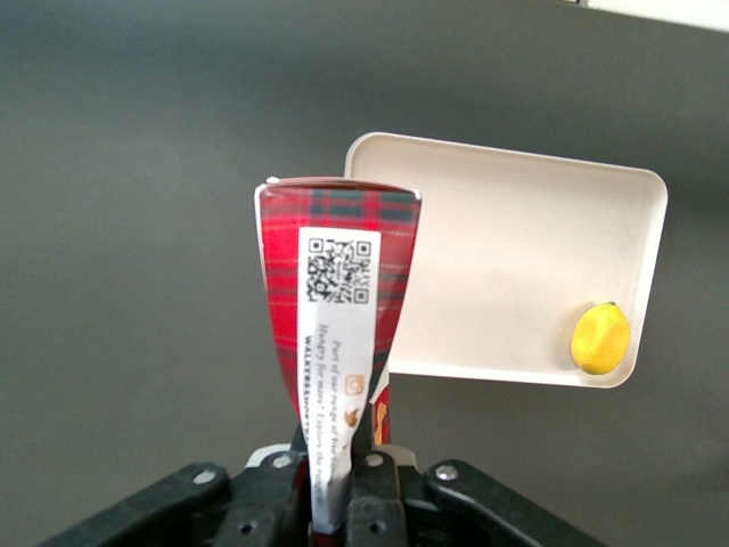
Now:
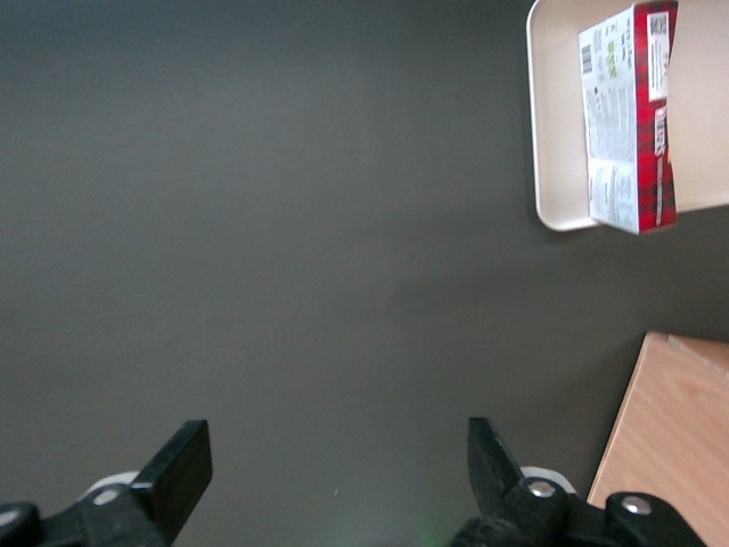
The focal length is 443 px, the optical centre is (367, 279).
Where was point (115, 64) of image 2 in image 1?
out of view
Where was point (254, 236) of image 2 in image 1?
[12, 287]
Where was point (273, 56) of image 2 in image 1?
[87, 109]
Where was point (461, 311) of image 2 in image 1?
[232, 426]
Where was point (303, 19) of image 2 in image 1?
[129, 84]
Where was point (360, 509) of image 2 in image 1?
out of view
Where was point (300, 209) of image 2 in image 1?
[75, 271]
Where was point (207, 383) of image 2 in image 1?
out of view
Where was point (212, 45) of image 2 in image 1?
[19, 76]
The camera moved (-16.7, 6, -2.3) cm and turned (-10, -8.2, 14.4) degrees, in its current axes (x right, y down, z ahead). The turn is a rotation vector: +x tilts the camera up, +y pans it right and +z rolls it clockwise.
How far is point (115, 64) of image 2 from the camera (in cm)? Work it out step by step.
Match in image 1: out of view, so can't triangulate
Depth by eye ≈ 48.7 cm
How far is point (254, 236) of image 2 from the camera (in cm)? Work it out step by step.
Match in image 1: (12, 287)
Lens distortion: small
With the camera's turn undone = (12, 287) rotated by (10, 8.2, -14.4) degrees = (109, 285)
Parallax in x = 109 − 254 = -145 px
Pixels from centre = 109 − 367 = -258 px
Depth = (focal length × move right − pixels from centre × move ahead) ÷ parallax = (443 × (-16.7) − (-258) × (-2.3)) ÷ (-145) = (-7398.1 − 593.4) ÷ (-145) = -7991.5 ÷ (-145) = 55.1 cm
